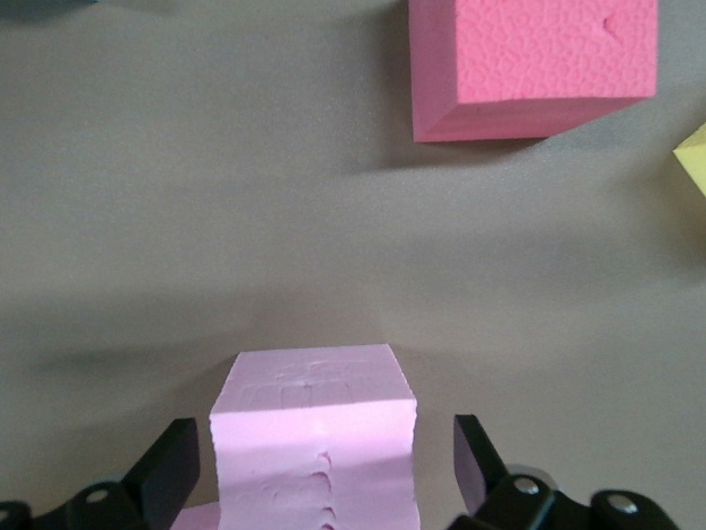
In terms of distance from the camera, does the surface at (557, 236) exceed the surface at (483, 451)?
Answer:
yes
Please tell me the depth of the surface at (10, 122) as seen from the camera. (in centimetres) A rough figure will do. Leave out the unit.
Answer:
17
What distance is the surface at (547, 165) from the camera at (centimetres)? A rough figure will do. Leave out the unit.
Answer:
18
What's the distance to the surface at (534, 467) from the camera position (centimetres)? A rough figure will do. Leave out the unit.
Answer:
20
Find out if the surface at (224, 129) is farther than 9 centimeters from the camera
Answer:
yes
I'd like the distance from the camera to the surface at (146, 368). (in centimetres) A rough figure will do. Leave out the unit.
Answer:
18
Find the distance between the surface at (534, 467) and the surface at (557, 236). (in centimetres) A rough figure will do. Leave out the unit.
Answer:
11
